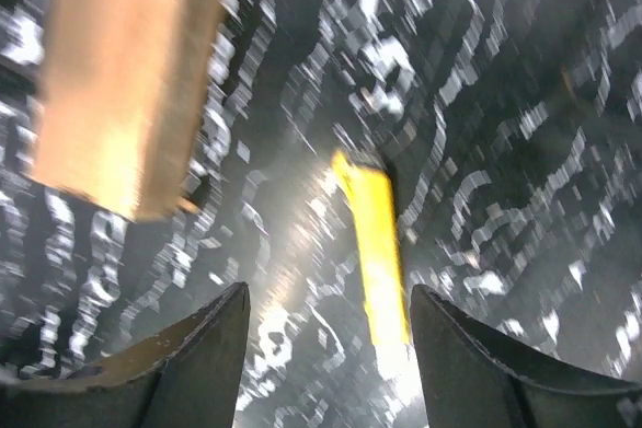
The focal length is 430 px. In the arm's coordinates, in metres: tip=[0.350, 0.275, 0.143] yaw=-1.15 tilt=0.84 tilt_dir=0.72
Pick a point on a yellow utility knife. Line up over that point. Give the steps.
Yellow utility knife: at (359, 170)
Where the gripper would land: (393, 252)
Gap right in the picture ≈ -0.021 m
Gap up in the picture ≈ 0.051 m
Picture right, in the arm's axes = (cos(yaw), sin(yaw)) = (cos(-1.15), sin(-1.15)) = (0.408, -0.913)
Picture up, in the arm's axes = (-sin(yaw), cos(yaw)) = (0.913, 0.408)
Move = gap right · picture right + gap up · picture up = -0.021 · (0.408, -0.913) + 0.051 · (0.913, 0.408) = (0.038, 0.040) m
New position = tip + move = (0.350, 0.275) + (0.038, 0.040) = (0.388, 0.315) m
Distance to move = √(0.038² + 0.040²) = 0.055 m
Lined up to begin with (within 0.02 m)? 0.055 ≥ 0.02, so no
